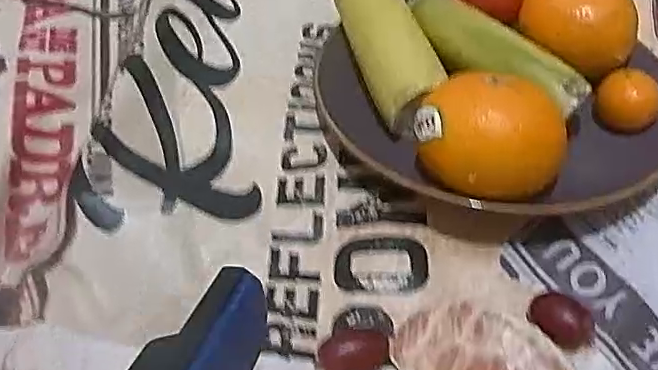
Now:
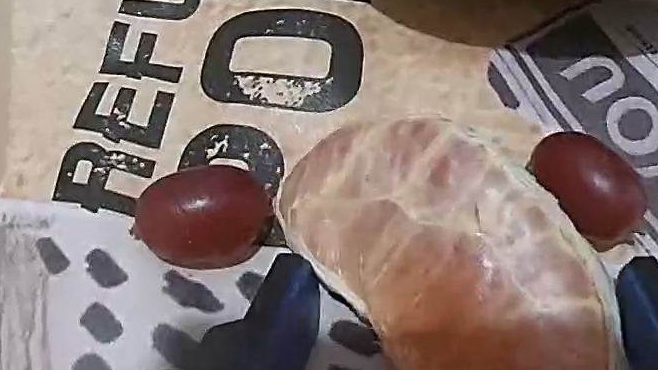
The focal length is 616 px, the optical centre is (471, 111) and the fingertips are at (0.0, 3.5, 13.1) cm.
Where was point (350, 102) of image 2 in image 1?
[425, 286]
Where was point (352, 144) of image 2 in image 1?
[429, 318]
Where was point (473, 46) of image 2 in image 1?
[490, 246]
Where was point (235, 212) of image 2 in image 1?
[370, 353]
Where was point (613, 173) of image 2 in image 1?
[575, 312]
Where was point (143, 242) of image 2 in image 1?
out of view
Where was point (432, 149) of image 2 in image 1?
[472, 316]
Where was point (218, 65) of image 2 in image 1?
[343, 271]
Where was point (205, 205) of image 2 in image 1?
[353, 351]
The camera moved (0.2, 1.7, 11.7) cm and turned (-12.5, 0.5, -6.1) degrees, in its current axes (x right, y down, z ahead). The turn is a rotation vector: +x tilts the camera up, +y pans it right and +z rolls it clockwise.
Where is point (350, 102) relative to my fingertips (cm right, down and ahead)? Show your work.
Match in image 1: (425, 286)
Lens distortion: small
Without the rotation = (425, 286) rotated by (12.5, -0.5, 6.1) degrees = (411, 142)
Disparity in x = 411 − 350 = 61 px
Pixels from centre = 411 − 471 = -60 px
Depth = (focal length × move right − pixels from centre × move ahead) / disparity = (616 × 0.2 − (-60) × 11.7) / 61 = (123.2 − (-702)) / 61 = 825.2 / 61 = 13.5 cm
Right of the camera = (x − centre x) × depth / focal length = (350 − 471) × 13.5 / 616 = -2.7 cm
Down from the camera = (y − centre y) × depth / focal length = (102 − 111) × 13.5 / 616 = -0.2 cm
From the fingertips = (right, down, depth) − fingertips = (-2.7, -0.2, 13.5) − (0.0, 3.5, 13.1) = (-2.7, -3.7, 0.4) cm
Would closing now pinch that exact spot? no
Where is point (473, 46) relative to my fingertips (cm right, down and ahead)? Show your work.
Match in image 1: (490, 246)
Lens distortion: small
Without the rotation = (490, 246) rotated by (12.5, -0.5, 6.1) degrees = (477, 111)
Disparity in y = 111 − 46 = 65 px
Pixels from centre = 111 − 111 = 0 px
Depth = (focal length × move down − pixels from centre × move ahead) / disparity = (616 × 1.7 − 0 × 11.7) / 65 = (1047.2 − 0) / 65 = 1047.2 / 65 = 16.1 cm
Right of the camera = (x − centre x) × depth / focal length = (473 − 471) × 16.1 / 616 = 0.1 cm
Down from the camera = (y − centre y) × depth / focal length = (46 − 111) × 16.1 / 616 = -1.7 cm
From the fingertips = (right, down, depth) − fingertips = (0.1, -1.7, 16.1) − (0.0, 3.5, 13.1) = (0.1, -5.2, 3.0) cm
Would closing now pinch that exact spot? no
